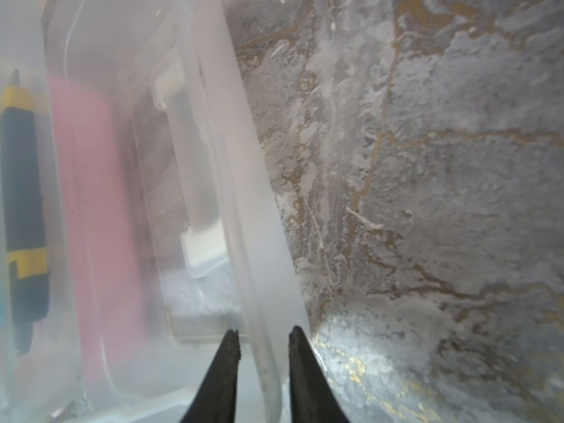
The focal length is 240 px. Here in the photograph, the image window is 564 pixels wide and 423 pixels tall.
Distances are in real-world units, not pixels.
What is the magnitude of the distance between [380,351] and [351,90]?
0.112 meters

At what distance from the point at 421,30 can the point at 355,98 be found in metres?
0.032

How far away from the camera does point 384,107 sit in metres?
0.108

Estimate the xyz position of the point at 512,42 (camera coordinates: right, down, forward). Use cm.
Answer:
(7.7, -5.4, 8.8)

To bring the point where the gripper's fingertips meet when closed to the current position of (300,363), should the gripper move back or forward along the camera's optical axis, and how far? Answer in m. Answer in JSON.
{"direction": "back", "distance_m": 0.019}

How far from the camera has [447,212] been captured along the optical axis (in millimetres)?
98

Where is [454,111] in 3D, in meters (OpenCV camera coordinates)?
(0.065, -0.036, 0.096)

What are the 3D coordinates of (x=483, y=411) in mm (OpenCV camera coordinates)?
(72, 67, 95)

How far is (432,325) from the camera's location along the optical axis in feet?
0.333

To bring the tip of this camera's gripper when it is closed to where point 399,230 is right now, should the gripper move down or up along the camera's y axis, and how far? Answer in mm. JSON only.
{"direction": "up", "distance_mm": 41}

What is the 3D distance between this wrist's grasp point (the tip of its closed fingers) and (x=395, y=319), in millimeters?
61

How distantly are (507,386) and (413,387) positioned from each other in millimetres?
29

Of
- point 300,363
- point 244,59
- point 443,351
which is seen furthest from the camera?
point 244,59

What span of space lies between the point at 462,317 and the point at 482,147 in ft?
0.195

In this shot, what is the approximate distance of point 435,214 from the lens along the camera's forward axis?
0.329 feet

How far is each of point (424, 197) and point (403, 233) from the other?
0.61 inches

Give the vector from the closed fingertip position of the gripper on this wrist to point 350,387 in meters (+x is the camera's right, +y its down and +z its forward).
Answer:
(0.043, 0.030, 0.024)

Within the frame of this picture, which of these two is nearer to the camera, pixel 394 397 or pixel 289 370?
pixel 289 370

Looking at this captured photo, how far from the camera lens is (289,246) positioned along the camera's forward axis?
134 millimetres

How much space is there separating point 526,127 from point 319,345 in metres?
0.117

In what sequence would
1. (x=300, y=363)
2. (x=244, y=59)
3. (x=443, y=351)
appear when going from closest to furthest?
(x=300, y=363) < (x=443, y=351) < (x=244, y=59)

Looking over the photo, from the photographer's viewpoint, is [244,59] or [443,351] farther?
[244,59]

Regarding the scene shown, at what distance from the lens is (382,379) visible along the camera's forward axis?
0.111m

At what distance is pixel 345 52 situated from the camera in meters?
0.115

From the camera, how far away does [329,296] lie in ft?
0.401

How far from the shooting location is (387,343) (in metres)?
0.110

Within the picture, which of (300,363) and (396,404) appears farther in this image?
(396,404)
